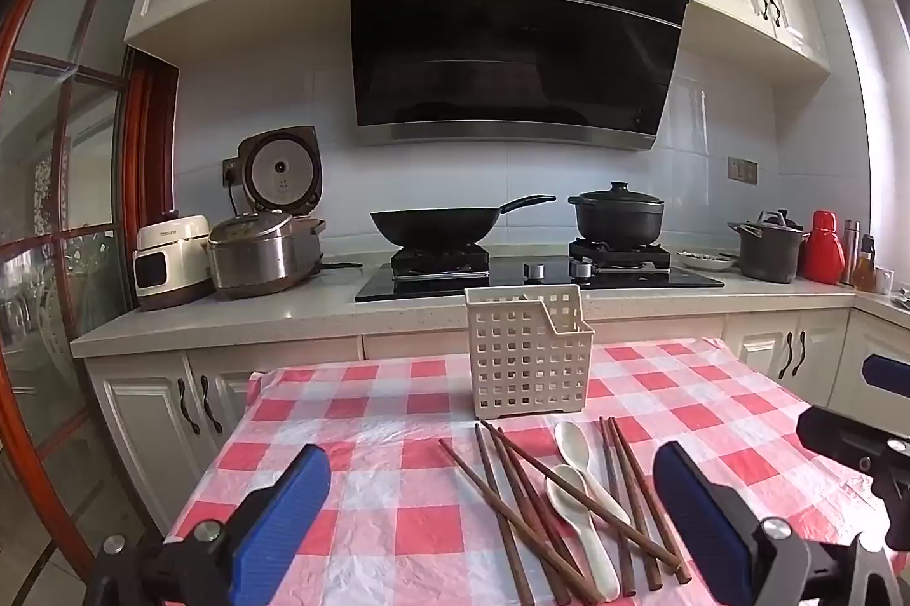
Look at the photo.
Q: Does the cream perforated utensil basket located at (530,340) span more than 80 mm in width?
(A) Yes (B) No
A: A
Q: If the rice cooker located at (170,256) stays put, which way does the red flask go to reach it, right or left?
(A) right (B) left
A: B
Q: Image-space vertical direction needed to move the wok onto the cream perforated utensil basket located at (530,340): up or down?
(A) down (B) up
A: A
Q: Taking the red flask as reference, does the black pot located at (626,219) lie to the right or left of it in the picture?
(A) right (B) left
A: B
